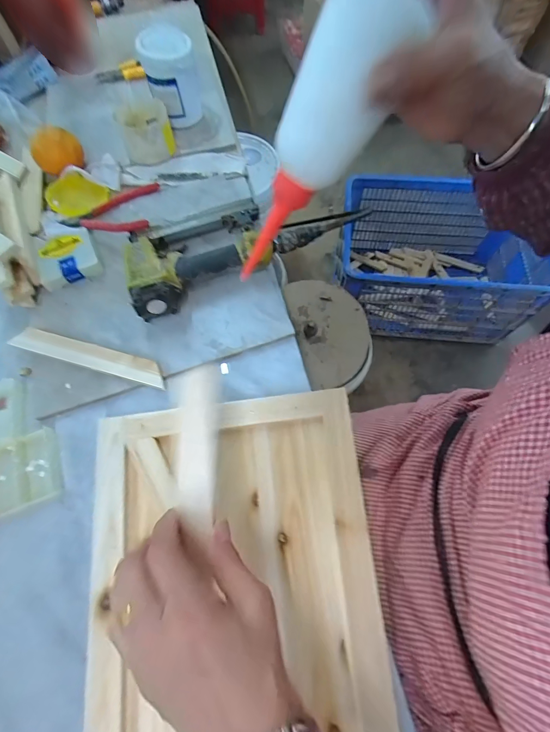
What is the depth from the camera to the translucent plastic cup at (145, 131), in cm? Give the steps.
Edge pixels: (137, 102), (157, 163)
True size across the view ≈ 9.9 cm
Size in the image = √((157 - 137)² + (163 - 102)²) = 64 px
Focal length ≈ 340 px
Distance from the camera = focal length × true size / size in the image = 340 × 9.9 / 64 = 52.6 cm
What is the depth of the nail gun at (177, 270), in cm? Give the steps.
Edge pixels: (125, 269), (257, 235)
True size across the view ≈ 16.9 cm
Size in the image = √((257 - 125)² + (269 - 235)²) = 136 px
Distance from the camera = focal length × true size / size in the image = 340 × 16.9 / 136 = 42.2 cm
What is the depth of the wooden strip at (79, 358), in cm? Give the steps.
Edge pixels: (12, 337), (163, 380)
True size across the view ≈ 18.0 cm
Size in the image = √((163 - 12)² + (380 - 337)²) = 157 px
Distance from the camera = focal length × true size / size in the image = 340 × 18.0 / 157 = 39.0 cm
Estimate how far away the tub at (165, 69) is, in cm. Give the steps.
Edge pixels: (158, 23), (182, 129)
True size across the view ≈ 16.8 cm
Size in the image = √((182 - 158)² + (129 - 23)²) = 109 px
Distance from the camera = focal length × true size / size in the image = 340 × 16.8 / 109 = 52.4 cm
